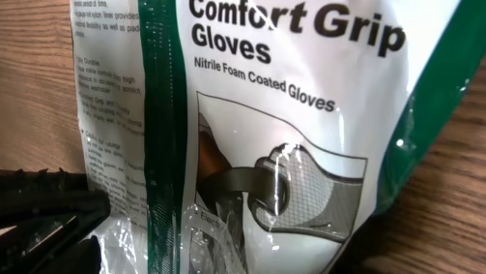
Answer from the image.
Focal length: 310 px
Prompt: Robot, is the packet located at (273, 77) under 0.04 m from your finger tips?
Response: no

